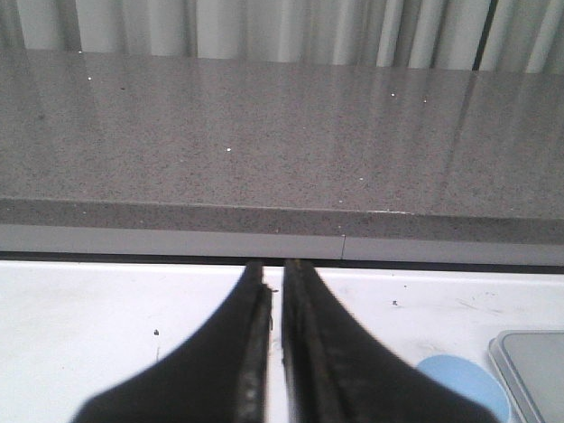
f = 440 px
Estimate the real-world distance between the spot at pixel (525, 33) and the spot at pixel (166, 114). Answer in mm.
About 859 mm apart.
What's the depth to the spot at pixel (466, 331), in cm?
It's 51.8 cm away.
